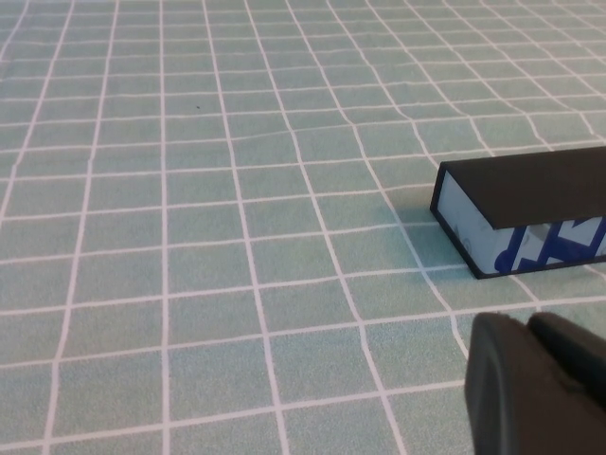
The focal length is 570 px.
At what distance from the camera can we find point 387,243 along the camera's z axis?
0.345 metres

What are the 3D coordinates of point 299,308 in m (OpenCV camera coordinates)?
(0.000, 0.038, 0.301)

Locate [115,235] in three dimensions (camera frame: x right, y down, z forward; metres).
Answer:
(-0.110, 0.000, 0.343)

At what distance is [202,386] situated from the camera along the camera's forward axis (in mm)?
263

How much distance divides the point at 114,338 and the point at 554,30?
584mm

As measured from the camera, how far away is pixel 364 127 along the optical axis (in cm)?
45.5

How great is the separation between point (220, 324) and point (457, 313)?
0.407 ft

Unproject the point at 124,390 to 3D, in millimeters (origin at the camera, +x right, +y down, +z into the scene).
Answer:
(-79, 70, 260)

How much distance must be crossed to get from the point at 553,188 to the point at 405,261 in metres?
0.093

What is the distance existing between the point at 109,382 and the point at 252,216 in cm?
13.9

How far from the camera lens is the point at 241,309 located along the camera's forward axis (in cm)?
30.0

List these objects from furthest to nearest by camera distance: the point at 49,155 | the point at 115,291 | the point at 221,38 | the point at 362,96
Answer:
the point at 221,38, the point at 362,96, the point at 49,155, the point at 115,291

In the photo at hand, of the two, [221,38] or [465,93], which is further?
[221,38]

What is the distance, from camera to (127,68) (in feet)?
1.730

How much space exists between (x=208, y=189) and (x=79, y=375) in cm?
15.8

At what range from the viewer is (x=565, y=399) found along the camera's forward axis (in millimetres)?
76

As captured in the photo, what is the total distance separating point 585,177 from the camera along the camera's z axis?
0.339m

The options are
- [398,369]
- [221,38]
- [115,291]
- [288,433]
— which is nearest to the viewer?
[288,433]

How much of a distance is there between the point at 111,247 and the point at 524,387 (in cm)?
29.2

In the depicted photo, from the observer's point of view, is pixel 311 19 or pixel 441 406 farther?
pixel 311 19

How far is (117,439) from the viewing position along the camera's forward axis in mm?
242

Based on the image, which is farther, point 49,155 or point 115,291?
point 49,155

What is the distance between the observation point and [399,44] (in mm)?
595
